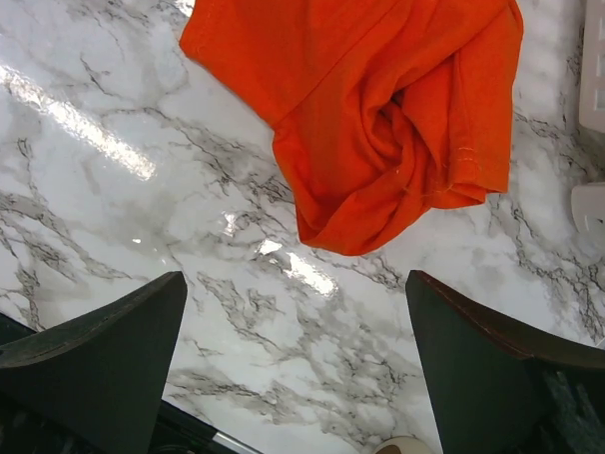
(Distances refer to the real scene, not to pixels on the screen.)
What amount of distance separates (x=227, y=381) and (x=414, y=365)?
0.17 m

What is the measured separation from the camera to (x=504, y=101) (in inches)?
8.27

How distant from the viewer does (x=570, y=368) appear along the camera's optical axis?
57mm

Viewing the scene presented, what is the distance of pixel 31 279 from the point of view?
11.70 inches

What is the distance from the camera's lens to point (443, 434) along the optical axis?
0.11 meters

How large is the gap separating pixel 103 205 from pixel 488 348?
0.28m

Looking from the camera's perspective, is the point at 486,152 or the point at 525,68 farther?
the point at 525,68

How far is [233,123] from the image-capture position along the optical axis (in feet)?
0.91

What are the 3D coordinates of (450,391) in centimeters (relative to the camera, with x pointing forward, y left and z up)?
(10.5, -4.0, -4.5)

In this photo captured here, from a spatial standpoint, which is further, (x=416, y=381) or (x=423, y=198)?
(x=416, y=381)

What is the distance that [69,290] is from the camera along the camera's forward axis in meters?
0.30

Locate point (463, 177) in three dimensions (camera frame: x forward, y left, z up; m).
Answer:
(0.202, -0.084, 0.026)

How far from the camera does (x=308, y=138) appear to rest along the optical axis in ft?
0.81

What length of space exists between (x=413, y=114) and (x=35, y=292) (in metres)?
0.30

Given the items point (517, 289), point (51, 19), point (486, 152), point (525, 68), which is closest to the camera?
point (486, 152)

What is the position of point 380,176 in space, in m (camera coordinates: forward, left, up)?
(0.232, -0.046, 0.030)

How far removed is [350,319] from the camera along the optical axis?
327 mm

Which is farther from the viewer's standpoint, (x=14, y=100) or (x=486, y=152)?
(x=14, y=100)

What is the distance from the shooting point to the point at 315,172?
252mm

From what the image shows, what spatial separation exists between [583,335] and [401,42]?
320 millimetres

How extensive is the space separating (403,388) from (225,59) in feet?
1.01

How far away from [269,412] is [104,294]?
17.3cm

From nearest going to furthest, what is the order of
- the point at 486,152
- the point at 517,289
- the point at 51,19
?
the point at 486,152 < the point at 51,19 < the point at 517,289
